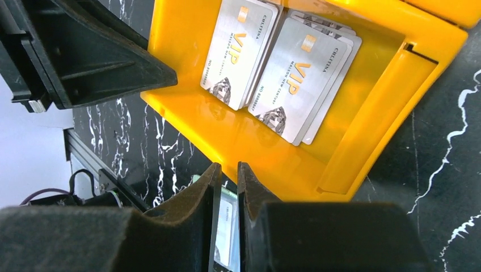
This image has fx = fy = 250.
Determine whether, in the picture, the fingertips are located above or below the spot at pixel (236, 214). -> above
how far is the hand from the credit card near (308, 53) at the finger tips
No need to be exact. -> approximately 11cm
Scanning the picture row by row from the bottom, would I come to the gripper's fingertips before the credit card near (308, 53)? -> yes
